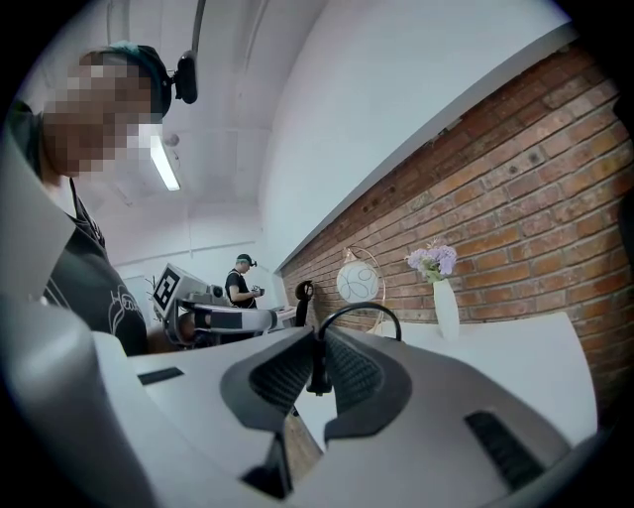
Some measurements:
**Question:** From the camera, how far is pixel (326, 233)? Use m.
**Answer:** 1.192 m from the camera.

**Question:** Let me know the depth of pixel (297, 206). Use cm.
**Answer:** I'd estimate 124.7 cm.

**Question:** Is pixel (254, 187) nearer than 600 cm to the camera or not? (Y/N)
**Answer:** Y

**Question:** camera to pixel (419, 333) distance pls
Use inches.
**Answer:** I'd estimate 19.7 in.

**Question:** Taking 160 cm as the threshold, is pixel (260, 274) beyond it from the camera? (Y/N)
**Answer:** Y

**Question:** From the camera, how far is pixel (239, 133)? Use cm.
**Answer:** Its depth is about 155.7 cm.

